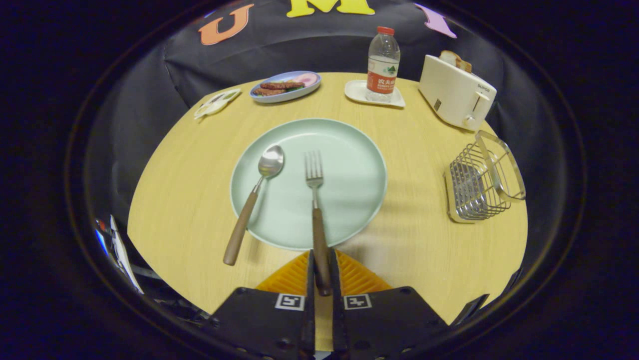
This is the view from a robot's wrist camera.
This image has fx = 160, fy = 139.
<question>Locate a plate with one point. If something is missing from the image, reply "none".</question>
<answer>x=349, y=150</answer>
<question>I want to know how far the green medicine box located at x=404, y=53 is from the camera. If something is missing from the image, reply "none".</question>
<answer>none</answer>
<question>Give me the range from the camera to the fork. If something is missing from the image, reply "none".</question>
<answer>187 mm</answer>
